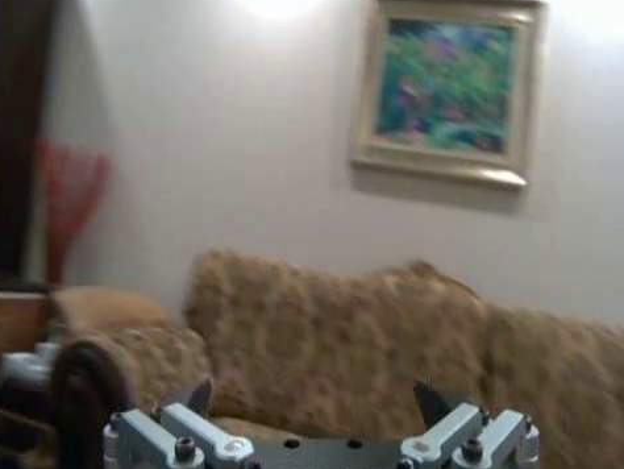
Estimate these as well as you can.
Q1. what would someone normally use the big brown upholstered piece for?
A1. sitting or lounging

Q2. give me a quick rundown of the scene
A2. Blurry indoor view of what looks like a living room, with a brown patterned sofa against a pale wall and a colorful framed painting above it. There's something red and branching on the left, next to a dark vertical area. Gripper fingers show along the bottom edge.

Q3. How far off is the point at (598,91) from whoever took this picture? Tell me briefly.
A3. The depth is 1.98 m.

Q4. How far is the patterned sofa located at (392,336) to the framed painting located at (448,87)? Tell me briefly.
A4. The distance is about 0.96 m.

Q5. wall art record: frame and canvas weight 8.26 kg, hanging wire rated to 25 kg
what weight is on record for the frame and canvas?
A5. 8.26 kg

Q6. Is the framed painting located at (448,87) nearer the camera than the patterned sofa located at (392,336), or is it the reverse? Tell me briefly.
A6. The patterned sofa is closer.

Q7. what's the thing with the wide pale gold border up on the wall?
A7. It's a framed painting in greens, blues and pinks.

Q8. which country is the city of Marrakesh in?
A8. Marrakesh is in Morocco.

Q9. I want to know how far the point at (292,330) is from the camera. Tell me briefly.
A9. It's roughly 1.77 m from the lens.

